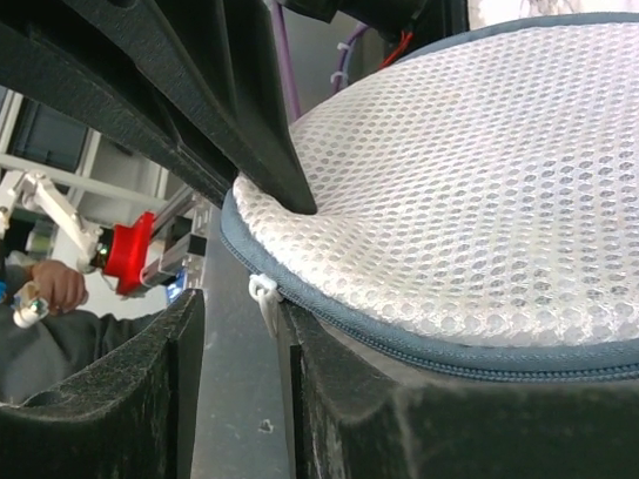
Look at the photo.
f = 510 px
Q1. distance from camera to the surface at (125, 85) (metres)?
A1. 0.134 m.

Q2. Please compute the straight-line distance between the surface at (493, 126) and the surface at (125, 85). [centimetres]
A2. 10.8 cm.

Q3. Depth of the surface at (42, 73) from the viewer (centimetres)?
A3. 12.8 cm.

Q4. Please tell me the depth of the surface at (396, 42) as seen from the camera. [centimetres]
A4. 44.5 cm.

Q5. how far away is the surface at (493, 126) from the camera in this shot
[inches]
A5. 6.2 in.

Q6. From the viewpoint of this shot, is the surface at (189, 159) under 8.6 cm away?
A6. No.

